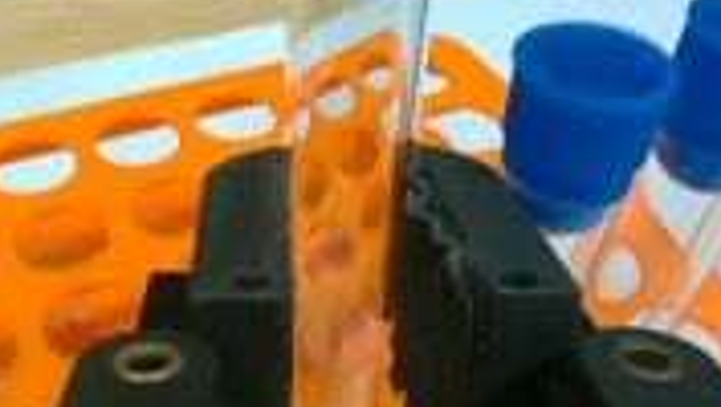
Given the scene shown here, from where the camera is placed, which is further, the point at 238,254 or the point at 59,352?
the point at 59,352

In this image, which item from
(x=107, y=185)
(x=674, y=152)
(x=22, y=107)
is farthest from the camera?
(x=22, y=107)

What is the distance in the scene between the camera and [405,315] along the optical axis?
91 millimetres

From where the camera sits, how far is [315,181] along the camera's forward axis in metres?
0.082

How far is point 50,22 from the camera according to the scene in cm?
34.2

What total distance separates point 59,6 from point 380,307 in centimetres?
30.4

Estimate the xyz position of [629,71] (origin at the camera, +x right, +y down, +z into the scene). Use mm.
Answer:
(28, -14, 95)

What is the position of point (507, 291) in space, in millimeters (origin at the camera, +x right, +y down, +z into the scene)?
(12, 7, 74)

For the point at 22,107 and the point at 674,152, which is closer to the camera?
the point at 674,152

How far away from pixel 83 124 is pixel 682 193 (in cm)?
12.4

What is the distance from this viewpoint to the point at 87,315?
0.151 m

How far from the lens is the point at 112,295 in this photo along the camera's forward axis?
6.04 inches

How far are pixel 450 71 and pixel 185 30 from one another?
0.535 feet

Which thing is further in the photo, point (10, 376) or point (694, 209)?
point (10, 376)

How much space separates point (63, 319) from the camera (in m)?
0.150

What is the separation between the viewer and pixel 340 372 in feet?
0.308

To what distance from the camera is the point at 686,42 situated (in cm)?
10.3

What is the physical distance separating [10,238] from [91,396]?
103mm

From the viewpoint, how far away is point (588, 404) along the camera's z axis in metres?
0.071

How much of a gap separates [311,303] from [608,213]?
1.38 inches

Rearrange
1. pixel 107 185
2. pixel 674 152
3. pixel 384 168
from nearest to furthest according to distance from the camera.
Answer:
pixel 384 168 → pixel 674 152 → pixel 107 185

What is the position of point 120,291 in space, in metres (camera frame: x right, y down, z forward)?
(-0.043, 0.016, 0.154)
